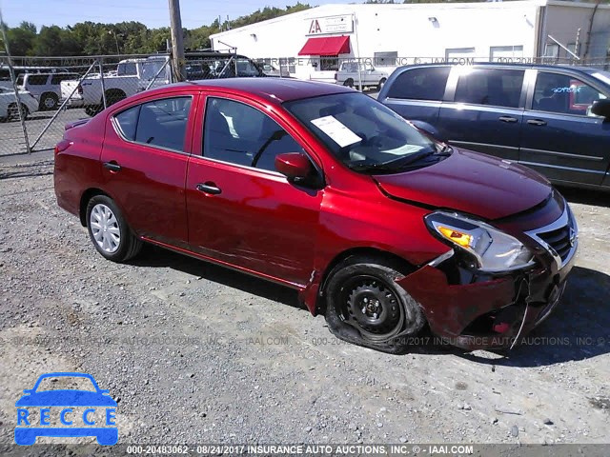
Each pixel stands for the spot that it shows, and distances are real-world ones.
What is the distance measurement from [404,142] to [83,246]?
3551 mm

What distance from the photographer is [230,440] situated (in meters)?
2.78

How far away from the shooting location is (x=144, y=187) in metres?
4.44

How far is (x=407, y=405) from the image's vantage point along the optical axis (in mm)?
3018

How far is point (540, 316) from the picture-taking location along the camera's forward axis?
3256mm

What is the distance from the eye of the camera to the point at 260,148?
3893mm

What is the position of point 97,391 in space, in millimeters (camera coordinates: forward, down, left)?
(3189, 980, 1243)

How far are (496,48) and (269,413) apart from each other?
108ft

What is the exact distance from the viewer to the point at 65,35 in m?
71.4

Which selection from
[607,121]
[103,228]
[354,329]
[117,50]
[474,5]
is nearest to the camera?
[354,329]

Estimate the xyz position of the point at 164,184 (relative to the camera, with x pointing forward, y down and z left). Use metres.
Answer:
(4.28, -0.36, 1.13)

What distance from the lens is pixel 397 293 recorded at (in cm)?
330

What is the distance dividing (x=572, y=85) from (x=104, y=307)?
232 inches

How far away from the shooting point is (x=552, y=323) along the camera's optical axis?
3.81 m

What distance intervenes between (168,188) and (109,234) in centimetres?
113

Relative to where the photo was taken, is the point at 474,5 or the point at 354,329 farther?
the point at 474,5

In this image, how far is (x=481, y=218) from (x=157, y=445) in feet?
7.21

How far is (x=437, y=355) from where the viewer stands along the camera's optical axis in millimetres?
3477

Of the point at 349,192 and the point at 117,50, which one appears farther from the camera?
the point at 117,50

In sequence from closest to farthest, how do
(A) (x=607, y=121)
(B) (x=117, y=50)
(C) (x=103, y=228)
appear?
(C) (x=103, y=228), (A) (x=607, y=121), (B) (x=117, y=50)

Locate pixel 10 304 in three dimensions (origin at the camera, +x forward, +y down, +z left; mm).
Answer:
(4355, 621, 2408)

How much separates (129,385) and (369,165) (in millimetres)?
2098

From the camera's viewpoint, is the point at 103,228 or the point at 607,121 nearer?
the point at 103,228
